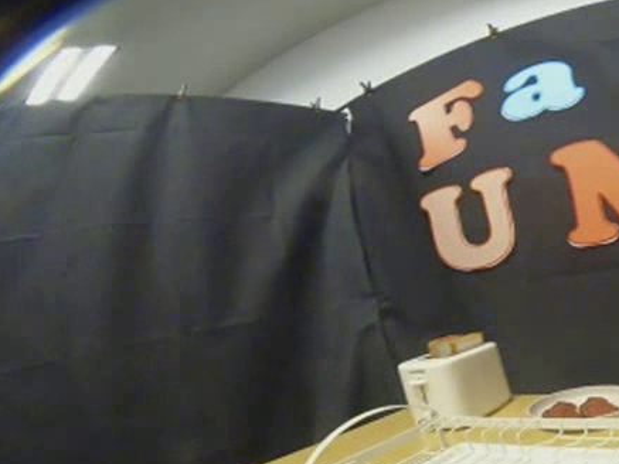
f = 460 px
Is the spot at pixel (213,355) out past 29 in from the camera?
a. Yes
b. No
a
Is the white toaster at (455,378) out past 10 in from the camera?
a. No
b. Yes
b
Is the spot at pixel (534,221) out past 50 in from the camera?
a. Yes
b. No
b
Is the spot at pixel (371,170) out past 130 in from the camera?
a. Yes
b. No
b
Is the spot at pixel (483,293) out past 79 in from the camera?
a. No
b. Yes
a
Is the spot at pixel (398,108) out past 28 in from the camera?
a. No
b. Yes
b
